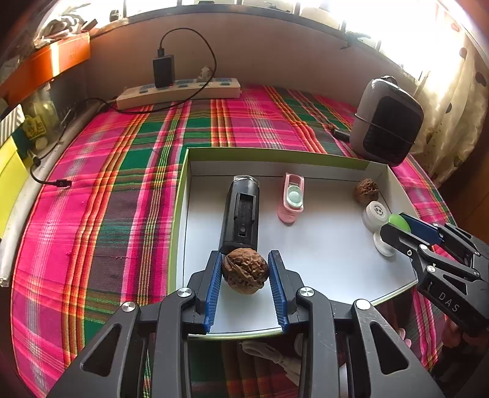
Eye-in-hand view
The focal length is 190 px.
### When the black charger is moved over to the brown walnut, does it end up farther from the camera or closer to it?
closer

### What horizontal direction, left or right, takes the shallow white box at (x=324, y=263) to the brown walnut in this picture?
left

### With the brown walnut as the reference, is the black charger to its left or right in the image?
left

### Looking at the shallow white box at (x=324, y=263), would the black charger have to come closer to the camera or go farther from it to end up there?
closer

